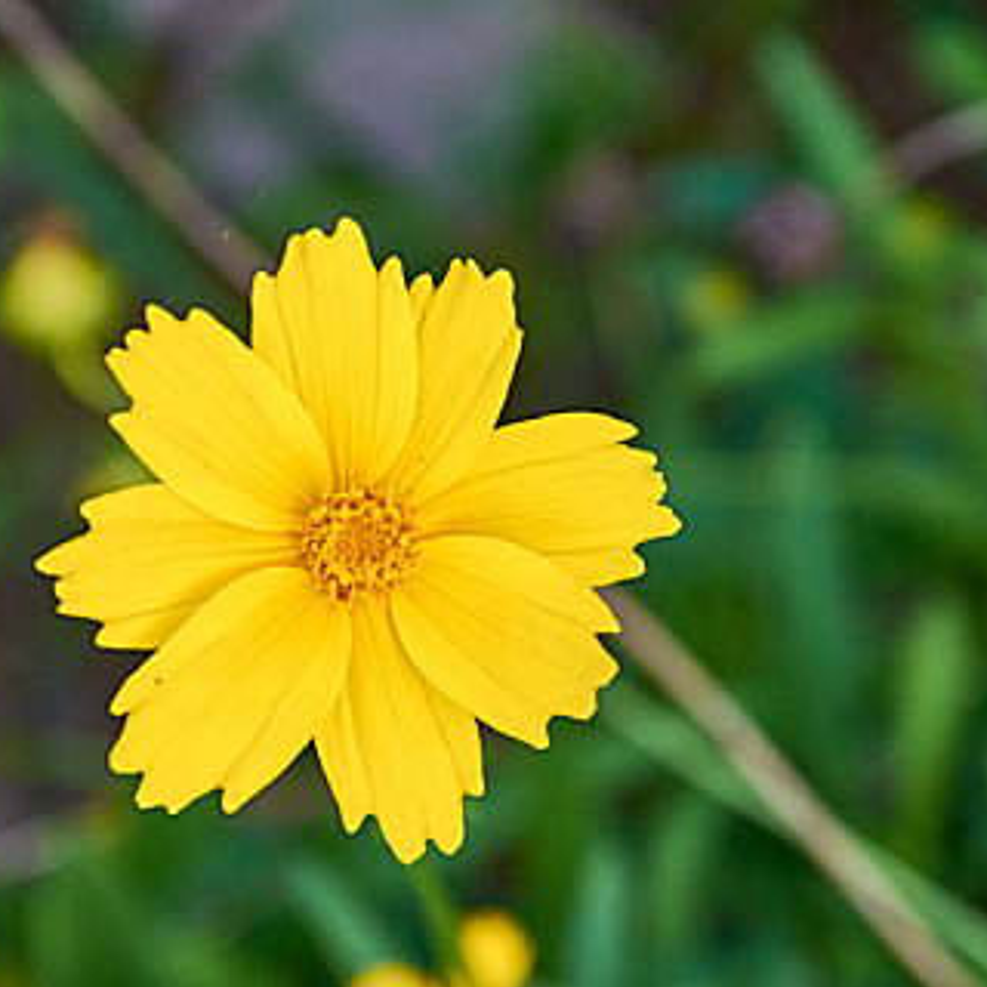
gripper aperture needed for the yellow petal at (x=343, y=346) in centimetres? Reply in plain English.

About 1.2 centimetres.

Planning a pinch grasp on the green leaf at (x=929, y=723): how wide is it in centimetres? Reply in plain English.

Just about 1.0 centimetres.

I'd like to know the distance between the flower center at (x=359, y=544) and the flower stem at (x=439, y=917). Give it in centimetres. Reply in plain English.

approx 4.1 centimetres

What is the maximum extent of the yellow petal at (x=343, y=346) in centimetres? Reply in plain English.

About 2.1 centimetres.

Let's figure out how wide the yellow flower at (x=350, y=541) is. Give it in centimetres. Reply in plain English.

roughly 5.0 centimetres

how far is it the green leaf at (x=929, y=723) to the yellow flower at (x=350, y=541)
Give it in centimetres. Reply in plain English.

About 13.6 centimetres apart.

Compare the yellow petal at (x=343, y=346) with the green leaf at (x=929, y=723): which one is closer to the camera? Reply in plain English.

The yellow petal is nearer the lens.

